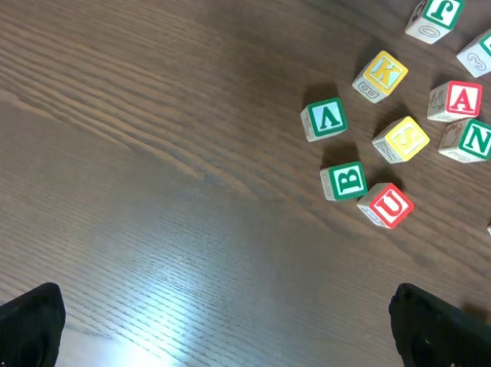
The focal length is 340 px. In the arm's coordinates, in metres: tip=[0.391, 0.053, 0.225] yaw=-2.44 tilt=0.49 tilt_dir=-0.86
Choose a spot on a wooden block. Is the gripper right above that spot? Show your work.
Wooden block: at (382, 75)
Spot straight below the gripper: (223, 229)
Error right in the picture ≈ 0.141 m
Error up in the picture ≈ 0.142 m
Picture right, in the arm's axes = (cos(yaw), sin(yaw)) = (cos(-2.44), sin(-2.44)) = (-0.764, -0.645)
Picture up, in the arm's axes = (-sin(yaw), cos(yaw)) = (0.645, -0.764)
Move = error right · picture right + error up · picture up = 0.141 · (-0.764, -0.645) + 0.142 · (0.645, -0.764) = (-0.016, -0.199) m
New position = tip + move = (0.391, 0.053) + (-0.016, -0.199) = (0.375, -0.146) m
Distance to move = √((-0.016)² + (-0.199)²) = 0.200 m
Lined up (within 0.02 m)? 0.200 ≥ 0.02, so no
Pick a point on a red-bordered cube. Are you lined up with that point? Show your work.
Red-bordered cube: at (384, 205)
Spot straight below the gripper: (223, 229)
Error right in the picture ≈ 0.143 m
Error up in the picture ≈ 0.026 m
Picture right, in the arm's axes = (cos(yaw), sin(yaw)) = (cos(-2.44), sin(-2.44)) = (-0.764, -0.645)
Picture up, in the arm's axes = (-sin(yaw), cos(yaw)) = (0.645, -0.764)
Move = error right · picture right + error up · picture up = 0.143 · (-0.764, -0.645) + 0.026 · (0.645, -0.764) = (-0.092, -0.112) m
New position = tip + move = (0.391, 0.053) + (-0.092, -0.112) = (0.299, -0.059) m
Distance to move = √((-0.092)² + (-0.112)²) = 0.145 m
Lined up (within 0.02 m)? 0.145 ≥ 0.02, so no
